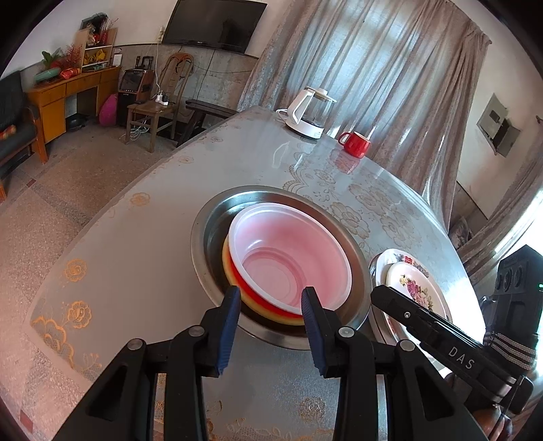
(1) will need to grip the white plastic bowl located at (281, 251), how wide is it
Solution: approximately 4.4 inches
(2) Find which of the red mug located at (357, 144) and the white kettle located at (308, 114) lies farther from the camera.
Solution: the red mug
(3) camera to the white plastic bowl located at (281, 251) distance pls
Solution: approximately 8.2 inches
